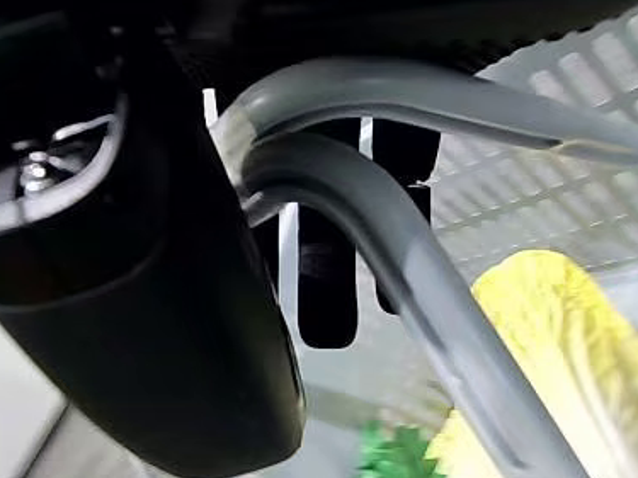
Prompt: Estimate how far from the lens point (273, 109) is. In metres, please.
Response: 0.076 metres

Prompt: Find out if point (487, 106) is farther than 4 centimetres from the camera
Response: yes

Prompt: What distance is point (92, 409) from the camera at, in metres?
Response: 0.071 metres

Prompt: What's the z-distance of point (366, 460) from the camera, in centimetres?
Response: 31.4 centimetres

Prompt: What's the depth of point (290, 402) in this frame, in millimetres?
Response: 92 millimetres

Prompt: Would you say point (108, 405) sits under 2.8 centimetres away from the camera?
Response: no

